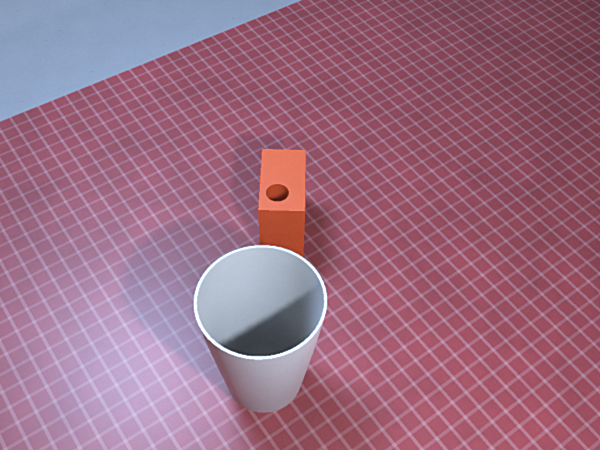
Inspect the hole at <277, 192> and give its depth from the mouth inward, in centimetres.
2.1
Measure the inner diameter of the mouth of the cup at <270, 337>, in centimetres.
9.5
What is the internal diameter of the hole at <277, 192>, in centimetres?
2.2
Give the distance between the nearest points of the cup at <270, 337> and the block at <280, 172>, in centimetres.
9.0
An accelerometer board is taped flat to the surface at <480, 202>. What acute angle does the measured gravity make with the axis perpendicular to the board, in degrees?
0
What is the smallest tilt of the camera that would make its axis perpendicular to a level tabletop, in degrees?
37
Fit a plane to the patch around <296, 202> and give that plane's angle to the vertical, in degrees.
90
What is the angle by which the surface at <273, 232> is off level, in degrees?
90
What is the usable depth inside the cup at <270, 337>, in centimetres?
13.0
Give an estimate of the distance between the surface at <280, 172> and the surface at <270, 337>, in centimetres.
15.9
